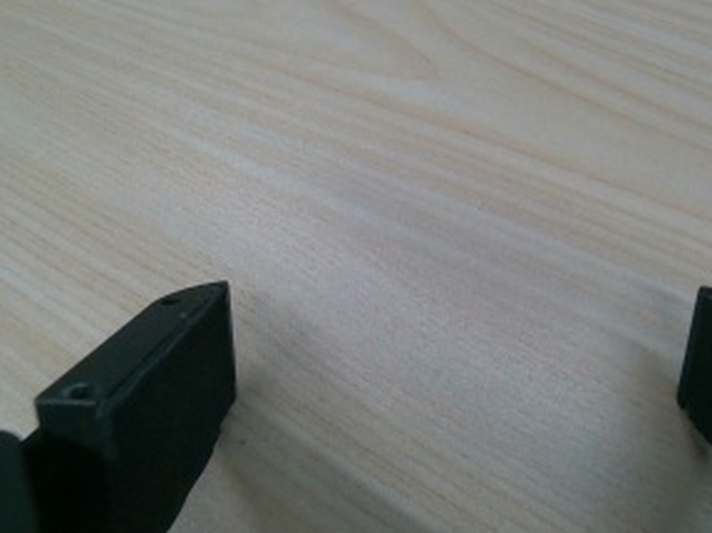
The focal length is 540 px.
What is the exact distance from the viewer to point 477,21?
0.15 m

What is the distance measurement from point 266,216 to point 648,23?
0.395 feet

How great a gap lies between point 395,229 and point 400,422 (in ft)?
0.14

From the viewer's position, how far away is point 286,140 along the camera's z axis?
0.13 meters

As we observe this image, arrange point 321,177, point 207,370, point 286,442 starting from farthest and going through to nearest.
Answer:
point 321,177
point 286,442
point 207,370

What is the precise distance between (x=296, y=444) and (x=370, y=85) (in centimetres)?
9.1

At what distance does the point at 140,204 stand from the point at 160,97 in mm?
34

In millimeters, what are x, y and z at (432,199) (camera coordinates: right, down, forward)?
(18, -15, 123)

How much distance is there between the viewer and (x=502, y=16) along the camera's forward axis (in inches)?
5.97

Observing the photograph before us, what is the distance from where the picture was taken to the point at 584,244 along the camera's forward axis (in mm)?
114

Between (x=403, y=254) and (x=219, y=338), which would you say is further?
(x=403, y=254)

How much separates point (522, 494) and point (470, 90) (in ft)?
0.32

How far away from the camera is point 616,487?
9.1 centimetres

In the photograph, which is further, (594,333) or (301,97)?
(301,97)

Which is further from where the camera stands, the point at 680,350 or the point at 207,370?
the point at 680,350

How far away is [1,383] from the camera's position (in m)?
0.11

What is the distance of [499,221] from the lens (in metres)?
0.12

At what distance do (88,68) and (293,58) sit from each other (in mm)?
55

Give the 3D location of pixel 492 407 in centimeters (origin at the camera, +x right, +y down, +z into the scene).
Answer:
(2.6, 2.7, 10.0)

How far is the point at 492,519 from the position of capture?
0.09 metres

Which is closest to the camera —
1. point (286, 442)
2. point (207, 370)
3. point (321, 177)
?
point (207, 370)

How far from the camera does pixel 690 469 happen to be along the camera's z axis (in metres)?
0.09

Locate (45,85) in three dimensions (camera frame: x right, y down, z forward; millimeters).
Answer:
(-81, -48, 149)
